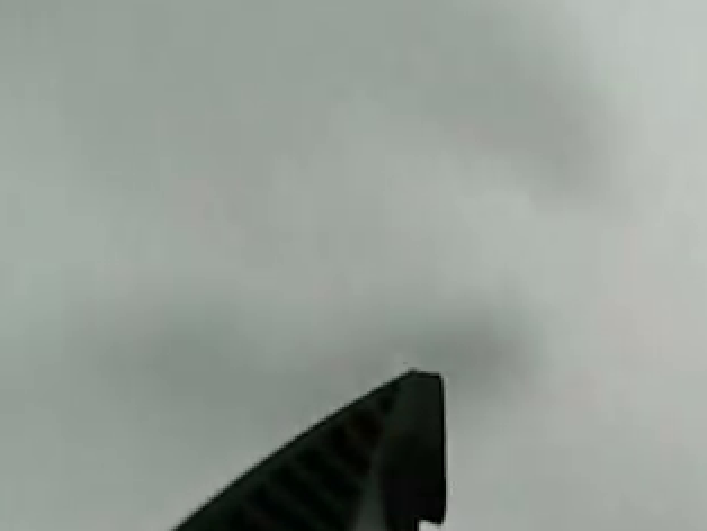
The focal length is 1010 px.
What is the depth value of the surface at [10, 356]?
Roughly 0.183m.
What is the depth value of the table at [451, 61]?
Roughly 0.152m.
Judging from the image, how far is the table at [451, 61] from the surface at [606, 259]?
Roughly 0.039m.
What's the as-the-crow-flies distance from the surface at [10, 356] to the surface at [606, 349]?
Roughly 0.101m.
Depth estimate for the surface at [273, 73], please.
Roughly 0.158m.
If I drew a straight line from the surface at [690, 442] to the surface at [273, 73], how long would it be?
Roughly 0.089m.
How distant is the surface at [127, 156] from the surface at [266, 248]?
Roughly 0.026m.
